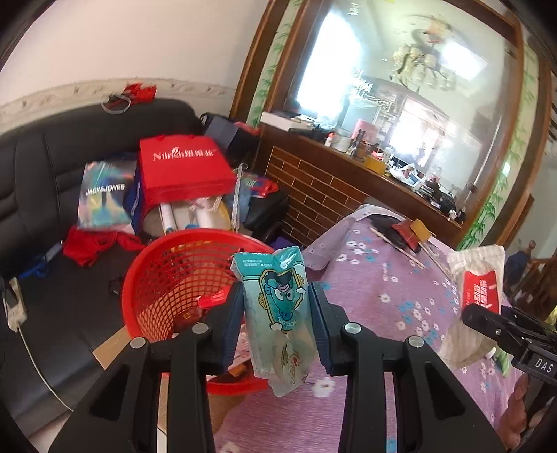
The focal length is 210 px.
Quick one: depth of the teal snack pouch? Measure in inches. 4.2 inches.
Could you estimate how far pixel [150, 269] is from the camera? Measure in inches. 8.4 inches.
